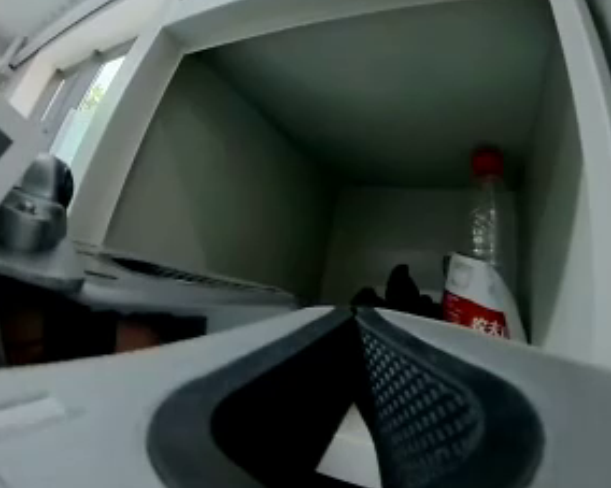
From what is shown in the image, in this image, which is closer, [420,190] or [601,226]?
[601,226]

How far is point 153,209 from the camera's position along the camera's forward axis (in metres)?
0.251

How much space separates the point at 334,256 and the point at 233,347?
0.427 metres

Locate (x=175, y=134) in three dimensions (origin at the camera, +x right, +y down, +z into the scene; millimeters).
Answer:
(-111, -86, 256)

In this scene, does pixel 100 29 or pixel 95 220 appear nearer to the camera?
pixel 95 220

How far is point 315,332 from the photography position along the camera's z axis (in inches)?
4.00

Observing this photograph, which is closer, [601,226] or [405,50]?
[601,226]

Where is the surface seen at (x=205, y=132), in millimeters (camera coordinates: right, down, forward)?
(-94, -98, 283)

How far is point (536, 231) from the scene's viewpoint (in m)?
0.246

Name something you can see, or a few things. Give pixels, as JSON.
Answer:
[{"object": "umbrella", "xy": [407, 297]}]

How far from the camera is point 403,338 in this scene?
93 millimetres

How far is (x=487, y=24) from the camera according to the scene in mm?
154

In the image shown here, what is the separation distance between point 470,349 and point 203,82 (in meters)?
0.291

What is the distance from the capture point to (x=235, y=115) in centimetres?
31.0

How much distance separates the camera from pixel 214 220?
0.310 m

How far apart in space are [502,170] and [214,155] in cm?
29.9

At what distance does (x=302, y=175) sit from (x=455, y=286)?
24.5 cm

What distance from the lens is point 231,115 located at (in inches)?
12.06
